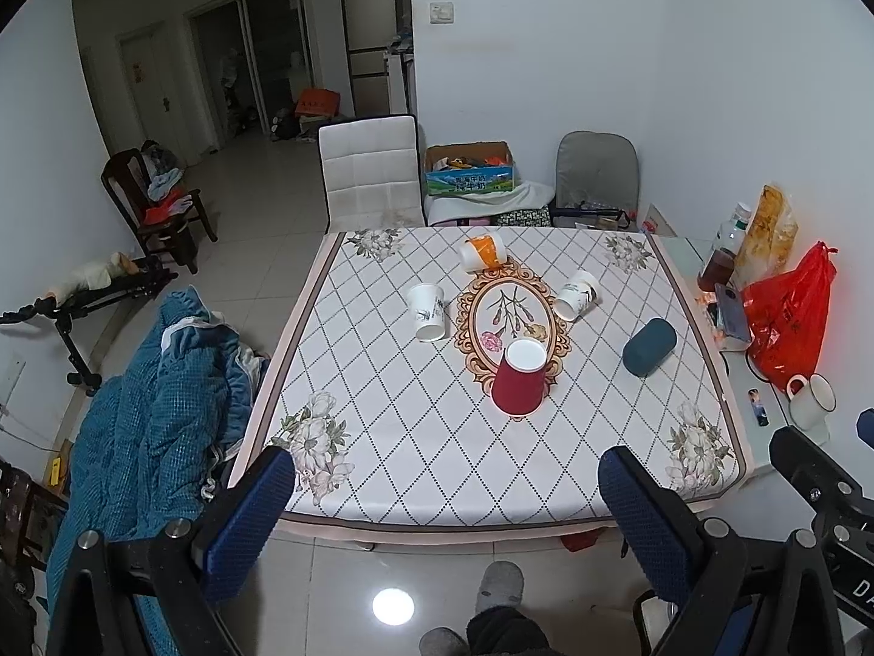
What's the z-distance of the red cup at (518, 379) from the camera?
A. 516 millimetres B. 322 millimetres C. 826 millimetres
A
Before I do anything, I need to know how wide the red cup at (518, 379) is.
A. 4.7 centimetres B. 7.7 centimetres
B
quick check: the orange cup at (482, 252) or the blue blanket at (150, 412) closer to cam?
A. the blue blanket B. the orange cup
B
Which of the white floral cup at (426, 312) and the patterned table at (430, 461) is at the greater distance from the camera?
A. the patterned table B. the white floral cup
B
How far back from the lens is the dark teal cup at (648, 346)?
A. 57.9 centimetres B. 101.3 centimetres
A
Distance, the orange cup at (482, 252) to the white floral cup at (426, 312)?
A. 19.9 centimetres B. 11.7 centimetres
A
